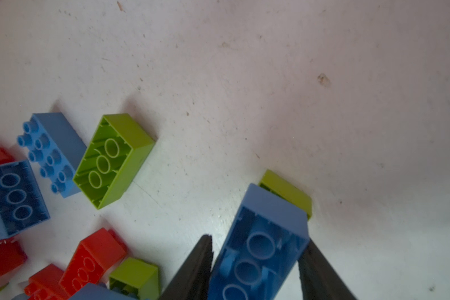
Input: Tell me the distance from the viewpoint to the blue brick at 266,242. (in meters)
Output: 0.082 meters.
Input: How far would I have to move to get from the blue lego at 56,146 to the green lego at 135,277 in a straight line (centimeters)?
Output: 11.9 centimeters.
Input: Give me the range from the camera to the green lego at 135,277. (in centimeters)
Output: 15.3 centimeters.
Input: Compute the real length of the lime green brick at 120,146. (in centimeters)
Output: 6.9 centimeters.
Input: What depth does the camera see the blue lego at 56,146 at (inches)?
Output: 6.2 inches.
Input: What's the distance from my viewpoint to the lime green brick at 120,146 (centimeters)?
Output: 13.4 centimeters.
